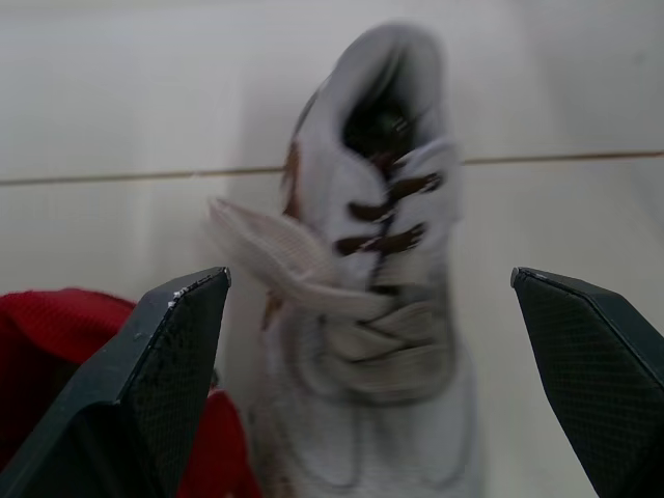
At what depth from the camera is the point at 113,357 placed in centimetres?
6.1

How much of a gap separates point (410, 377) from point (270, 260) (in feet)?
0.166

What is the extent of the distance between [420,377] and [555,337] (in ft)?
0.140

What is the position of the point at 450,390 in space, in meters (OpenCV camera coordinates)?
(0.037, 0.044, 0.125)

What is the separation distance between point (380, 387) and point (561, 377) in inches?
1.98

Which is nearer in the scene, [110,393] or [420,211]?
[110,393]

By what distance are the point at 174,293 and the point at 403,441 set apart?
0.084m

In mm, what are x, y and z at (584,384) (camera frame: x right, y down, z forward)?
(46, 25, 73)

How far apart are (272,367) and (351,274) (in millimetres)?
43

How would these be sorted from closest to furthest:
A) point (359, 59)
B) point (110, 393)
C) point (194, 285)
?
point (110, 393), point (194, 285), point (359, 59)

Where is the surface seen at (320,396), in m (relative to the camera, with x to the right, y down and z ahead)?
(-0.003, 0.044, 0.120)

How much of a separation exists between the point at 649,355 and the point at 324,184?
0.268 feet

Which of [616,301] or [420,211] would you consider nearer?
[616,301]

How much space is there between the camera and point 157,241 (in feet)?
0.484

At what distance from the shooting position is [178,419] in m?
0.069

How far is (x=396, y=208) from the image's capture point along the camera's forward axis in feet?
0.366

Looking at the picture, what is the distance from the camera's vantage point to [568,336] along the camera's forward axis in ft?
0.258

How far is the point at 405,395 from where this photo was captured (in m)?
0.119

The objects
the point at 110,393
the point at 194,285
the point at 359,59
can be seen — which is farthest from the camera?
the point at 359,59

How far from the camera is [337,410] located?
12.1 cm

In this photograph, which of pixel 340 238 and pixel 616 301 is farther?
pixel 340 238

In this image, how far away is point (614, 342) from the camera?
0.216 ft

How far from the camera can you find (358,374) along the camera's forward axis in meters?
0.115
